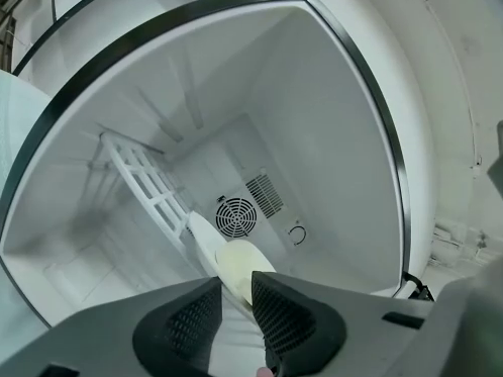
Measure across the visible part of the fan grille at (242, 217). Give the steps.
Physical size ~ 7.9 cm
Opposite edges: (215, 217), (257, 217)
Size in the image = 257 - 215 = 42 px
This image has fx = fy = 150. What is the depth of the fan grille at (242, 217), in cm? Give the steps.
Depth = focal length * physical size / size in the image = 150 * 7.9 / 42 = 28.2 cm
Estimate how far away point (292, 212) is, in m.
0.309
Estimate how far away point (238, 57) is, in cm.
10.8
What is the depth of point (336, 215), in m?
0.213
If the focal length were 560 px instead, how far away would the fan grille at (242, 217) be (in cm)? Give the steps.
Depth = focal length * physical size / size in the image = 560 * 7.9 / 42 = 105.3 cm
